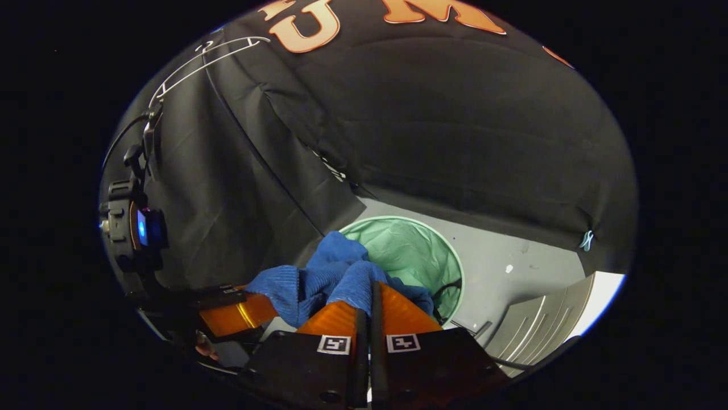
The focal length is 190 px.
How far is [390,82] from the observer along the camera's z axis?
467 millimetres

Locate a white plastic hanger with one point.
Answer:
(199, 57)

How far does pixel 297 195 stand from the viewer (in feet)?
3.013

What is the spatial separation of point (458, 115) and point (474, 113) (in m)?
0.058

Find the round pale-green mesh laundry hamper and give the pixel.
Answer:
(415,250)

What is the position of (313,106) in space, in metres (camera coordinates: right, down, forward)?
(-0.253, -0.555, 0.712)

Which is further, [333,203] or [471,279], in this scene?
[333,203]

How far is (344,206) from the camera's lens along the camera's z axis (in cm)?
105.4

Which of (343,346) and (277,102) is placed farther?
(277,102)

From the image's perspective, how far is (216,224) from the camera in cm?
70.4

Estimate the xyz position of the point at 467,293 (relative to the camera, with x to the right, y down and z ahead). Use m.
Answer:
(0.452, 0.425, 0.636)

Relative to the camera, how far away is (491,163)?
55.3 centimetres

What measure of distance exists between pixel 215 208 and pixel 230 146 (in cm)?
35.6

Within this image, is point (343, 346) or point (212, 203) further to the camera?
point (212, 203)

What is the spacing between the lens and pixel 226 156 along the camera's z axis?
622 millimetres

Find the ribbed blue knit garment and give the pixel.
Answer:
(318, 273)

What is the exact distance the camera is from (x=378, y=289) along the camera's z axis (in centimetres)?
12.8

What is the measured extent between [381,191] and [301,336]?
1.001 m

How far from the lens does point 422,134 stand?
2.007ft

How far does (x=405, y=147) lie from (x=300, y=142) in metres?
0.542
